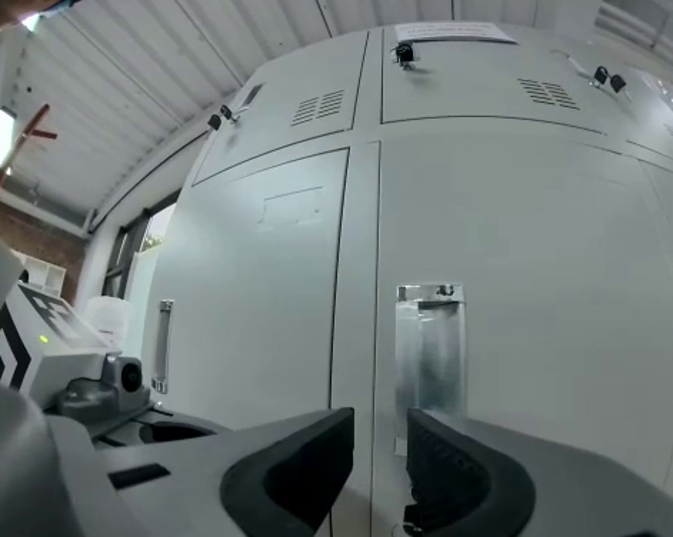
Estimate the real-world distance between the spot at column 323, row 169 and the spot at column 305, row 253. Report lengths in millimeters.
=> around 90 mm
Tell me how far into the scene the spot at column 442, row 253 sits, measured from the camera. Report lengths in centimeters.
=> around 14 cm
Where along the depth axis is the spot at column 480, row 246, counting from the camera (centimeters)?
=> around 13 cm
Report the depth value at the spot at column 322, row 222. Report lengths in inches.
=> around 7 in
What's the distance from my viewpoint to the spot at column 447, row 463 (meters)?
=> around 0.06 m
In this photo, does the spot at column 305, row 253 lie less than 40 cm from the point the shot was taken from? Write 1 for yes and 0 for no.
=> 1
